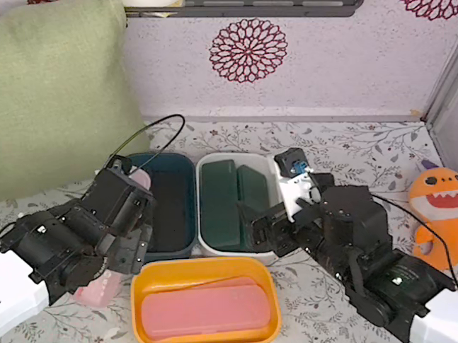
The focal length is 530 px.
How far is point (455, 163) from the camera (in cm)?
118.7
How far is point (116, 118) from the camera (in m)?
0.98
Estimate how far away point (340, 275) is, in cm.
61.5
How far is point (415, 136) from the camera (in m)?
1.22
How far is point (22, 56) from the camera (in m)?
0.88
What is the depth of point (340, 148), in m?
1.20
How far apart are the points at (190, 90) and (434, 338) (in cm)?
81.4
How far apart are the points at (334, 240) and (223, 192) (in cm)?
44.5
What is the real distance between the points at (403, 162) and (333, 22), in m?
0.34
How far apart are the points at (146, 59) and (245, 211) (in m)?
0.56
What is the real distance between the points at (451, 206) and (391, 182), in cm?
15.6
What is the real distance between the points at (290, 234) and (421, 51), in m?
0.70
